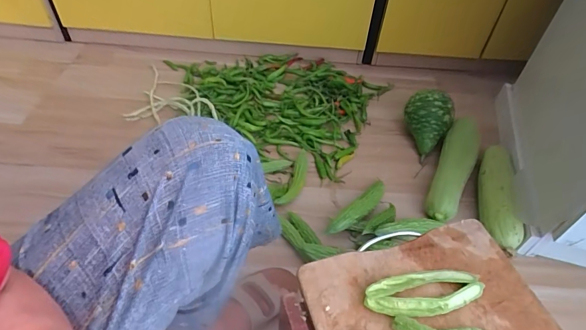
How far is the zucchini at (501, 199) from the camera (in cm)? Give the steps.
Opposite edges: (490, 146), (511, 255)
True size ≈ 25.2 cm
Apparent size = √((511 - 490)² + (255 - 146)²) = 111 px
Focal length ≈ 370 px
Distance from the camera = focal length × true size / apparent size = 370 × 25.2 / 111 = 84.0 cm
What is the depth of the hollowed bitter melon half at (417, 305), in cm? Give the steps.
Opposite edges: (363, 300), (484, 288)
True size ≈ 15.8 cm
Apparent size = √((484 - 363)² + (300 - 288)²) = 122 px
Distance from the camera = focal length × true size / apparent size = 370 × 15.8 / 122 = 47.9 cm
